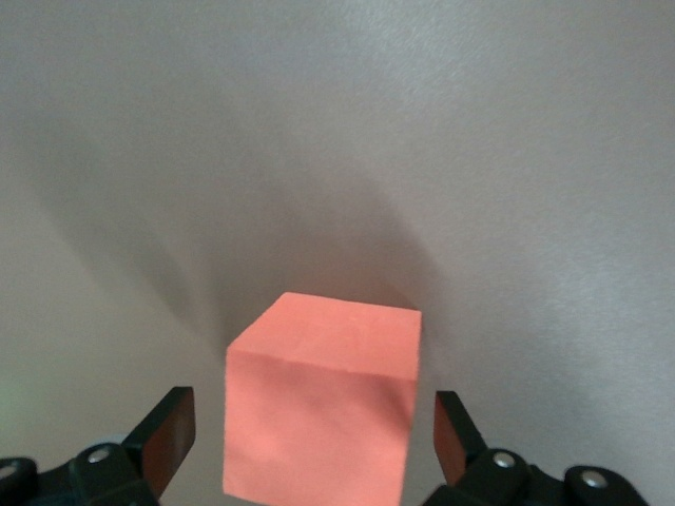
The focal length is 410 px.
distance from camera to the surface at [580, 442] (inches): 7
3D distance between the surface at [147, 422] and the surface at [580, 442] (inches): 7
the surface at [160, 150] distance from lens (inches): 7
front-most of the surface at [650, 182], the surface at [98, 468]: surface at [98, 468]
